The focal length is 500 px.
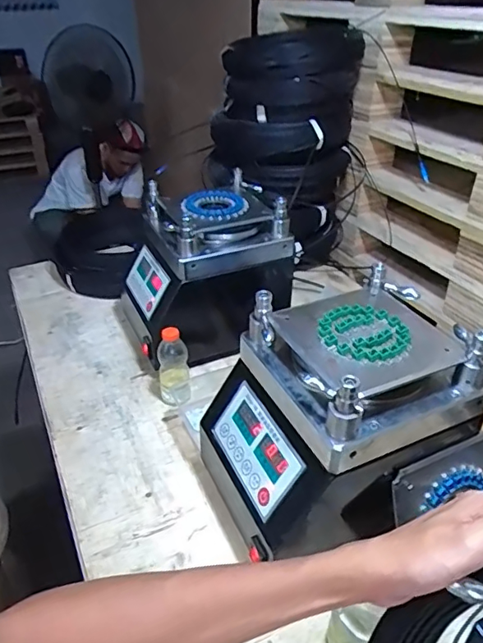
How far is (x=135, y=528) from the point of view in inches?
27.00

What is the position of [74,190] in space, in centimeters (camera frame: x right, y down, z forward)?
(-90.4, -70.8, 272.5)

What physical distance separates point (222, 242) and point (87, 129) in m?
1.801

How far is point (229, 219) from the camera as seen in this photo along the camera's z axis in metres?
0.876

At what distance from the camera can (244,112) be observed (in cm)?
116.4

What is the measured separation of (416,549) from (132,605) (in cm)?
19.9

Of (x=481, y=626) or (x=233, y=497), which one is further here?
(x=233, y=497)

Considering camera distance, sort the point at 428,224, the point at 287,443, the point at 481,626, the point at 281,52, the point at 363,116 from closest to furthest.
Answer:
the point at 481,626
the point at 287,443
the point at 281,52
the point at 363,116
the point at 428,224

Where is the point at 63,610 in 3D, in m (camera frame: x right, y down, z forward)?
(-0.121, 0.197, 0.344)

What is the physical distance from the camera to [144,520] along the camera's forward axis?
27.43 inches

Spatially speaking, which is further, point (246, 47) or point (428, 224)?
point (428, 224)

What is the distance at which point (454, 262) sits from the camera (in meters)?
1.105

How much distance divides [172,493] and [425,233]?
1017 mm

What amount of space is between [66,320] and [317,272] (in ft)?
2.019

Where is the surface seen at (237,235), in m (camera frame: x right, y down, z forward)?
(-0.006, -0.151, 0.886)

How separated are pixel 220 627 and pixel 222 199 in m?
0.738

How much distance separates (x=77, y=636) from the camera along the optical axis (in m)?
0.333

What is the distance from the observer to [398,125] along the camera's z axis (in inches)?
49.81

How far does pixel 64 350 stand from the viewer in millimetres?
1006

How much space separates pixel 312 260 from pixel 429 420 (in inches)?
31.60

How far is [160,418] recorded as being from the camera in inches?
33.78

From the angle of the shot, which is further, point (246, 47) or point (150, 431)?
point (246, 47)

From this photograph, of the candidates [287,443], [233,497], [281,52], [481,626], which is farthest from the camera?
[281,52]
